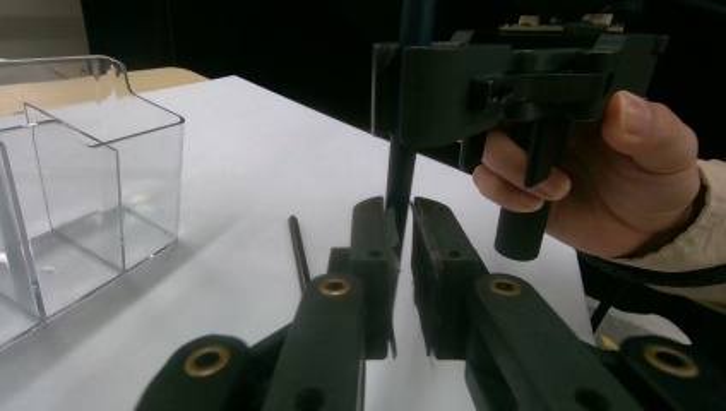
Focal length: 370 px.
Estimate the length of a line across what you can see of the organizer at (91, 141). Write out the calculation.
True size: about 12.4 cm
Opposite edges: (91, 57), (91, 293)
Size in the image = 293 - 57 = 236 px
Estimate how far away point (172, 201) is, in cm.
21.7
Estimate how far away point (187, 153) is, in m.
0.33
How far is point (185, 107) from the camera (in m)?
0.41
